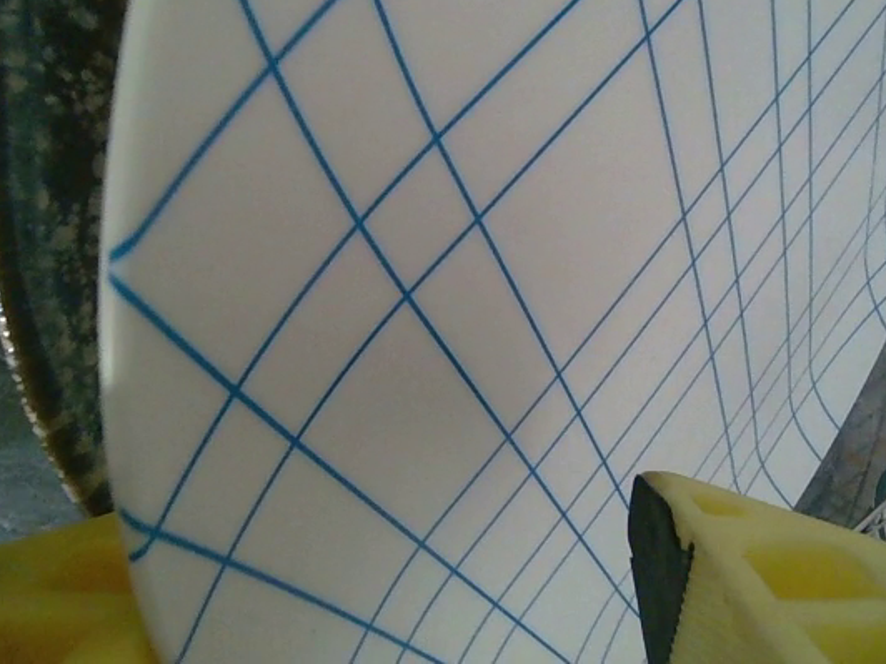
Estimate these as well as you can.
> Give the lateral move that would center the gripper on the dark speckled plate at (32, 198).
Left: 0.044 m
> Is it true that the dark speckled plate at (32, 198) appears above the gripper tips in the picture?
Yes
